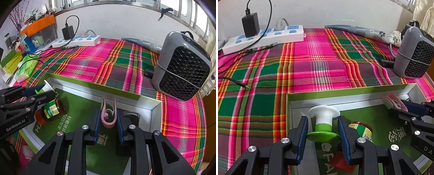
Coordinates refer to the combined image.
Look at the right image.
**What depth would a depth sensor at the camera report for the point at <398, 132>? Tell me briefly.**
14.1 cm or so.

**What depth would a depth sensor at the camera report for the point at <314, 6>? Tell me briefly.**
38.2 cm or so.

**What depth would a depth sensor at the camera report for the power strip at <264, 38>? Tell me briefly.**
24.1 cm or so.

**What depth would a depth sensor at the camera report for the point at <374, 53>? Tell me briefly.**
28.4 cm or so.

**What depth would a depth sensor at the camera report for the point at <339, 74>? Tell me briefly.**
20.5 cm or so.

